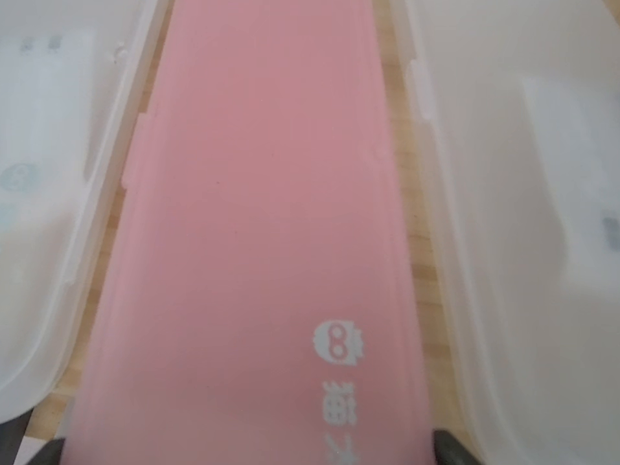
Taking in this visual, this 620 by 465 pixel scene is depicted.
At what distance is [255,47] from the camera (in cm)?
15.5

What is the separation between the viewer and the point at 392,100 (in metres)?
0.167

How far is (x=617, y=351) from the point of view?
0.109 metres

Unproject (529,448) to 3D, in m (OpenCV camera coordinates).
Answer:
(0.045, 0.042, 0.102)

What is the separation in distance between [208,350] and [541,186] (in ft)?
0.323

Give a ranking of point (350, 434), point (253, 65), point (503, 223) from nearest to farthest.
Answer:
point (350, 434) < point (503, 223) < point (253, 65)

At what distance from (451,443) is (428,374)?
2.6cm

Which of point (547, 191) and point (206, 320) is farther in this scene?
point (547, 191)

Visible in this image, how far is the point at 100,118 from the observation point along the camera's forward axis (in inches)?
4.82

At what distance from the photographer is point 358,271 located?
110mm

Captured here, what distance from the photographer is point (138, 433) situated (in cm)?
8.3

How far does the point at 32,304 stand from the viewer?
0.095m

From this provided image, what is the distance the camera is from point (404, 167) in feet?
0.497

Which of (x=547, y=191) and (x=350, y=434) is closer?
(x=350, y=434)

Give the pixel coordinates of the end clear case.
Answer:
(602, 234)

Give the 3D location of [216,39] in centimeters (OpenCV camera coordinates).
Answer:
(-3.5, -6.7, 15.5)

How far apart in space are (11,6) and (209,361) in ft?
0.476

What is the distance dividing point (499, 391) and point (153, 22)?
15.6 centimetres
